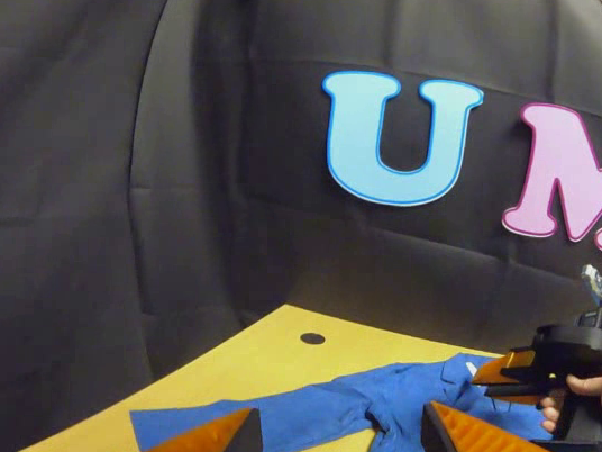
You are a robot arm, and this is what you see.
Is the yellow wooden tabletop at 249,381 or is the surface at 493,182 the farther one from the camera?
surface at 493,182

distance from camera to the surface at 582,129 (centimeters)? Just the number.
50.0

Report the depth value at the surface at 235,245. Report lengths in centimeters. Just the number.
90.2

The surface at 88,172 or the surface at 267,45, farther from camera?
surface at 267,45

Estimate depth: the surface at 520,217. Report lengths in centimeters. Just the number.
59.1

